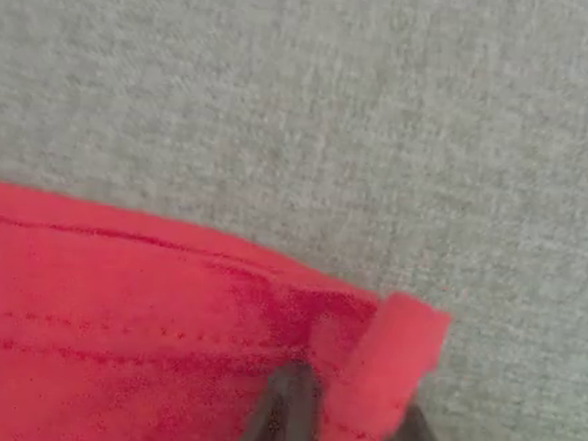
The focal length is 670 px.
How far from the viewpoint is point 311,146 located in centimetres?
11.9

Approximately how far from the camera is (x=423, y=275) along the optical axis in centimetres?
11.2

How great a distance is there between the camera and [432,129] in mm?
120

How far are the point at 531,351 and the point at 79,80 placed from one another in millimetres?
90

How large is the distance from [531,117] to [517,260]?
0.026 m

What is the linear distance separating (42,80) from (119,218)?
0.028 m

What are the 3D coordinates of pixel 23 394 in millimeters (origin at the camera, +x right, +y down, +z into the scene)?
(-45, 29, 111)

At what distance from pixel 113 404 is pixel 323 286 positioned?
0.040 metres

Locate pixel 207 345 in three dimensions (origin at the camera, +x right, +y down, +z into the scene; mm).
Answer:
(-14, 21, 111)

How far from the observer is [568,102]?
12.1 cm

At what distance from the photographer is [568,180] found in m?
0.117

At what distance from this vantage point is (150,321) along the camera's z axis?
112 millimetres

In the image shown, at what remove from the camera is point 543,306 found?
110mm

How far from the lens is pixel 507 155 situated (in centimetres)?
11.8

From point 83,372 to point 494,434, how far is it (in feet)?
0.226

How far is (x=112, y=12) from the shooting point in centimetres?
12.5

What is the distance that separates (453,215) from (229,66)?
4.7cm

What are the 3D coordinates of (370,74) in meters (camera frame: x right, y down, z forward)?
(0.014, -0.025, 0.123)
